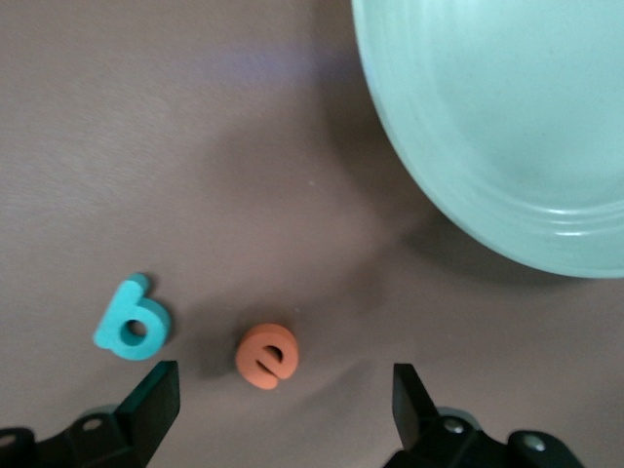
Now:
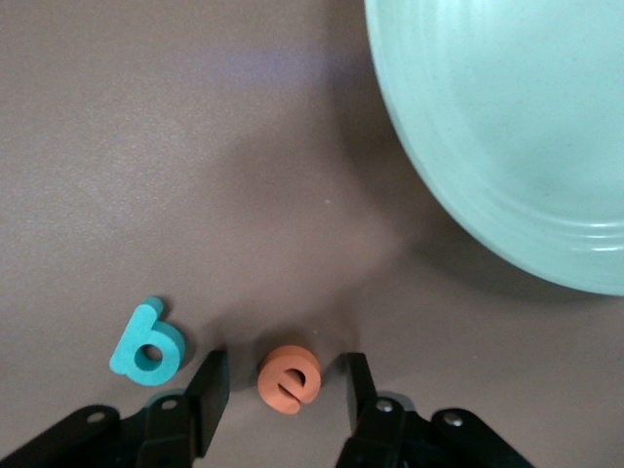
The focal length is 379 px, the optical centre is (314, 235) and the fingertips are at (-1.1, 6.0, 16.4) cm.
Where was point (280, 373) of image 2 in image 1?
[258, 349]
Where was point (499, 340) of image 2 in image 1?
[472, 320]
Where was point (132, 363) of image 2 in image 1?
[116, 338]
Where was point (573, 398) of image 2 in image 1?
[541, 375]
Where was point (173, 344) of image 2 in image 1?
[158, 320]
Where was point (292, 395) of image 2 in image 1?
[270, 371]
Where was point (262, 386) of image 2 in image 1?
[241, 362]
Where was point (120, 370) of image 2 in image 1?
[104, 345]
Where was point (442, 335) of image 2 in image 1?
[418, 315]
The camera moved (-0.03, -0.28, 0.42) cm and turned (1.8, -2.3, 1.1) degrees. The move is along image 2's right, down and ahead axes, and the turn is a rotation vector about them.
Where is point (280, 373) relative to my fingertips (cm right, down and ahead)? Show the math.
Match in image 1: (258, 349)
Lens distortion: small, but the point shifts too little to triangulate reliably
Depth: about 14.6 cm
Right of the camera = (x - centre x) * depth / focal length = (280 - 314) * 14.6 / 379 = -1.3 cm
Down from the camera = (y - centre y) * depth / focal length = (373 - 235) * 14.6 / 379 = 5.3 cm
Offset = (right, down, depth) - fingertips = (-1.3, 5.3, 14.6) - (-1.1, 6.0, 16.4) = (-0.2, -0.7, -1.8) cm
Would closing now pinch that exact spot? yes
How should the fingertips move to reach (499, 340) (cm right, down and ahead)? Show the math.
Match in image 1: (472, 320)
Lens distortion: small
With the camera's turn undone = (472, 320) rotated by (-1.8, 2.3, -1.1) degrees = (493, 331)
Disparity in y = 331 - 340 = -9 px, too small to triangulate
Depth: about 15.7 cm
Right of the camera = (x - centre x) * depth / focal length = (499 - 314) * 15.7 / 379 = 7.7 cm
Down from the camera = (y - centre y) * depth / focal length = (340 - 235) * 15.7 / 379 = 4.3 cm
Offset = (right, down, depth) - fingertips = (7.7, 4.3, 15.7) - (-1.1, 6.0, 16.4) = (8.8, -1.7, -0.7) cm
Would closing now pinch that exact spot? no
